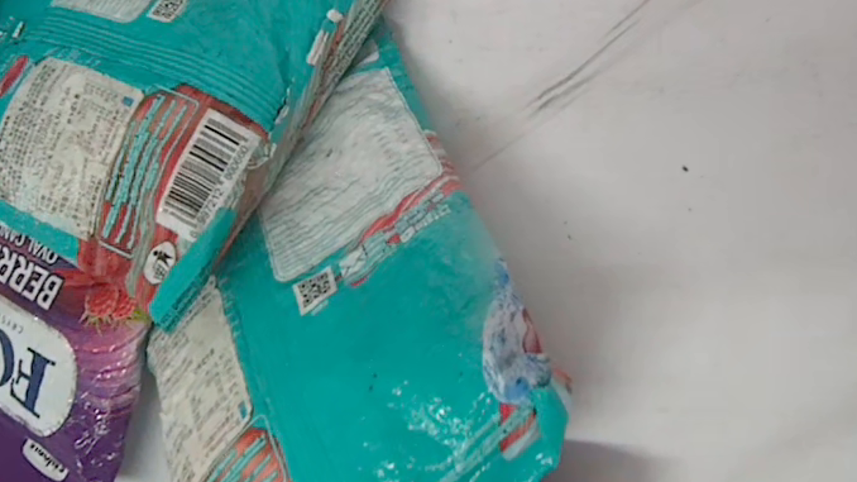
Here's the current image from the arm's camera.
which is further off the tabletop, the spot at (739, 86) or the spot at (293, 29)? spot at (293, 29)
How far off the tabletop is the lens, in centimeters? 23.3
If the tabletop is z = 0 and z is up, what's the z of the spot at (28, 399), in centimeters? 2.5
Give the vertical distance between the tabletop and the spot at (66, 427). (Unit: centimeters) 2.3
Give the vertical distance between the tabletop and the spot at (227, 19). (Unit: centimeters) 4.3
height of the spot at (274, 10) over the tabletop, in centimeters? 3.7
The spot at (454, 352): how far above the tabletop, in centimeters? 4.5
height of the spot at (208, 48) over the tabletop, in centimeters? 4.7
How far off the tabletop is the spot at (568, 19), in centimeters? 0.0
